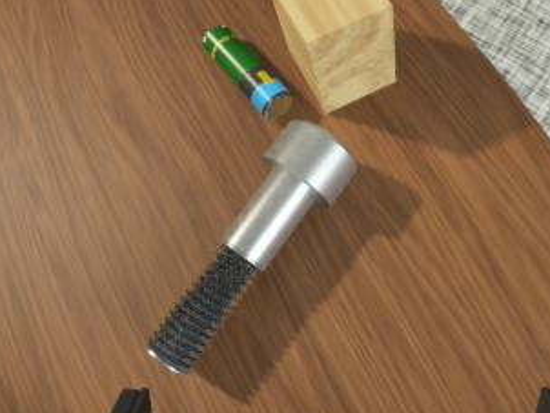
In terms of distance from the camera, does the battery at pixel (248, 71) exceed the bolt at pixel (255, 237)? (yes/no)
yes
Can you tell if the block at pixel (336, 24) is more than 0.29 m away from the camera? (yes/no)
no
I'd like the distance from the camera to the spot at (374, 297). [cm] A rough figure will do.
About 21 cm.
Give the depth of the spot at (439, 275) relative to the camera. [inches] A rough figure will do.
Roughly 8 in.
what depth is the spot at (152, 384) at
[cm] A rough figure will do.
Roughly 22 cm from the viewpoint.
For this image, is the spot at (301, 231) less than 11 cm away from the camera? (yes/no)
no
